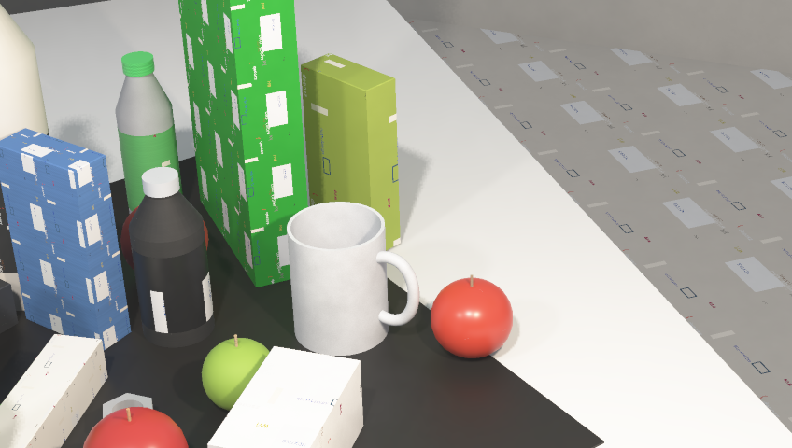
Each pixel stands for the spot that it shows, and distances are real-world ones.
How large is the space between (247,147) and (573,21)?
2.807 meters

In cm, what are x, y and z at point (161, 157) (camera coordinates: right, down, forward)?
(-22.6, -6.4, 138.5)

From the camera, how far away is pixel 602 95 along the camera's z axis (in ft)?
12.032

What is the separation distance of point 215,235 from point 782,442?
0.581 m

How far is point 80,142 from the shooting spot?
1596mm

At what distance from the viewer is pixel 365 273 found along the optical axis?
46.94 inches

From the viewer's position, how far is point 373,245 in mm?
1186

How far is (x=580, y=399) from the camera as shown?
1.166 metres

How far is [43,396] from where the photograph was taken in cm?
111.9

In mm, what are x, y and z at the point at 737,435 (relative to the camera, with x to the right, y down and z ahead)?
(266, 165, 1120)

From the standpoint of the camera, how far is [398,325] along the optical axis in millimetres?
1219

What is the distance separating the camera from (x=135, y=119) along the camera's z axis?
53.57 inches

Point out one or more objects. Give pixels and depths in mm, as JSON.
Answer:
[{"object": "mug", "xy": [344, 278], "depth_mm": 1186}]

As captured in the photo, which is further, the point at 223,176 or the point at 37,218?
the point at 223,176

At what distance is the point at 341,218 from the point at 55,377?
0.277 meters

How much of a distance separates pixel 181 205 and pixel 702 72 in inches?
109.59

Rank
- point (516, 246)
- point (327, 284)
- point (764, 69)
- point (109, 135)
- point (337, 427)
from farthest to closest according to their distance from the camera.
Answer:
point (764, 69)
point (109, 135)
point (516, 246)
point (327, 284)
point (337, 427)

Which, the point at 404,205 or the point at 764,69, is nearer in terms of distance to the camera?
the point at 404,205
